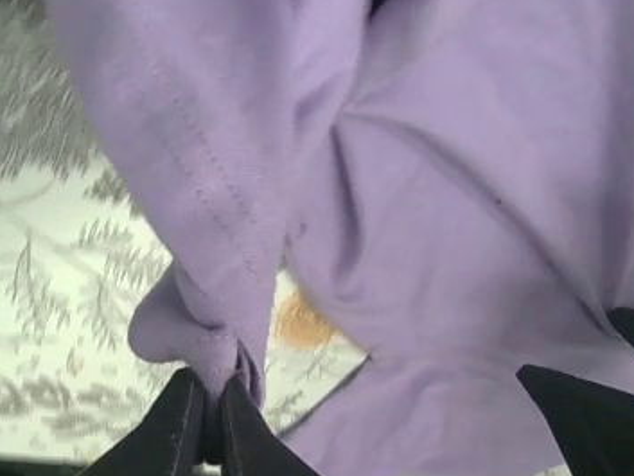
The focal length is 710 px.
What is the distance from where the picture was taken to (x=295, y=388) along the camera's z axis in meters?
0.387

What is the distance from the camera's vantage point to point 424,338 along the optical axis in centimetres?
40.4

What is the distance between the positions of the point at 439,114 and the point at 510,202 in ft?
0.233

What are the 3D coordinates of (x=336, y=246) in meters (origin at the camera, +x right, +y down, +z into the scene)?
(0.009, 0.005, 0.343)

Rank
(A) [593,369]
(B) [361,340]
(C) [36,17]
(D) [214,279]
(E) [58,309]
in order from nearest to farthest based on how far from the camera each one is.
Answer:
(D) [214,279] < (C) [36,17] < (E) [58,309] < (B) [361,340] < (A) [593,369]

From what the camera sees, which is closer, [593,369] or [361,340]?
[361,340]

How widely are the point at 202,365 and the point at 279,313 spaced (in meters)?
0.220

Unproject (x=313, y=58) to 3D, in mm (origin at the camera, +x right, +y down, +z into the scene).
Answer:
(-2, -60, 245)

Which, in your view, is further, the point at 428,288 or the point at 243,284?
the point at 428,288

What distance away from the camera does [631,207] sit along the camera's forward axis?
1.337 ft

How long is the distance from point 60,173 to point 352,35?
12.3 centimetres

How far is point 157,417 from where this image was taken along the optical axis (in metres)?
0.107

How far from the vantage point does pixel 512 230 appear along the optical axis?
1.283 feet

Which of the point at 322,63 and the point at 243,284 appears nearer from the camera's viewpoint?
the point at 243,284

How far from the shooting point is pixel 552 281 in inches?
16.57

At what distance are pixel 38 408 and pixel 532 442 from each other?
0.339 m

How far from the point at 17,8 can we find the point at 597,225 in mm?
316

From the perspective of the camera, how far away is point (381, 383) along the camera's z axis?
0.411 meters

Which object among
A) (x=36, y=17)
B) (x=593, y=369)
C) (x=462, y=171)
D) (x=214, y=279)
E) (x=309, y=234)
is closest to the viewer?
(x=214, y=279)

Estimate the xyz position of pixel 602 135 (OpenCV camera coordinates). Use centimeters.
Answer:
(14.2, -5.1, 38.3)

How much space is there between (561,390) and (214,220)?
0.958ft

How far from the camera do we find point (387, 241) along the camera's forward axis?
356 mm

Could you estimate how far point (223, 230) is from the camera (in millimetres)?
153
